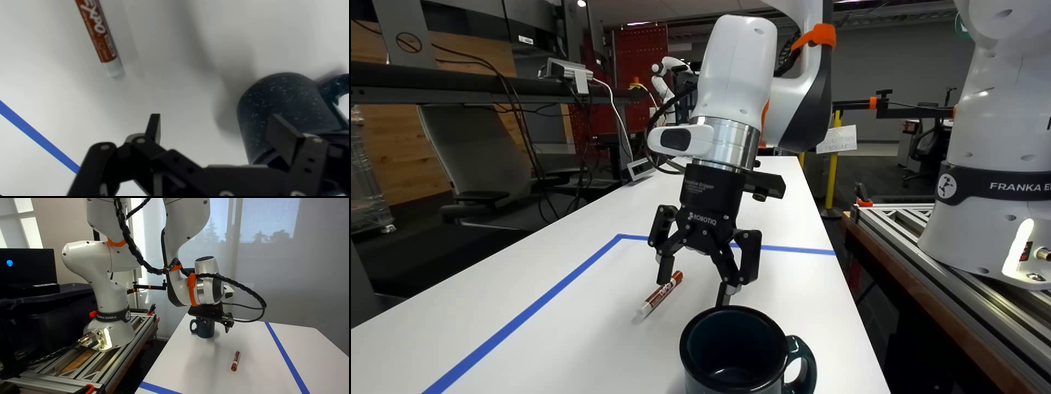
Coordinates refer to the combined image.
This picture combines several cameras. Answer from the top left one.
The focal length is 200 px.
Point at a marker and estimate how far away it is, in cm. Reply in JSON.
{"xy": [99, 35], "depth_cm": 19.4}
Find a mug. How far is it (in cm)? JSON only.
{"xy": [286, 100], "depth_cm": 18.4}
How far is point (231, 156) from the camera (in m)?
0.310
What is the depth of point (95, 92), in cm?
24.8
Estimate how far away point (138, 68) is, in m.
0.221
